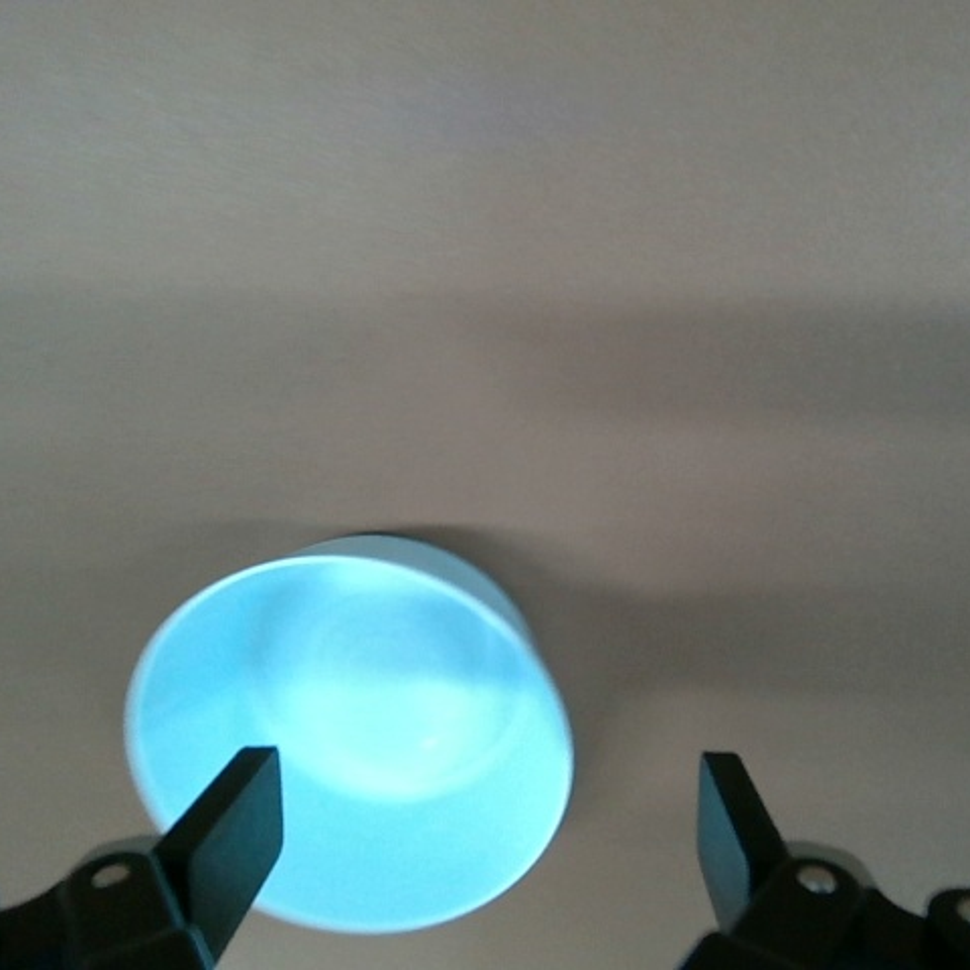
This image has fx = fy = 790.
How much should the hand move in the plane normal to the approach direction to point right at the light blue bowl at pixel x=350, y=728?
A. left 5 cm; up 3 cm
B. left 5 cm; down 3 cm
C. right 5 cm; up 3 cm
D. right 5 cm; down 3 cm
B
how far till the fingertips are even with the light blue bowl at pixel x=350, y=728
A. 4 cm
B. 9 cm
B
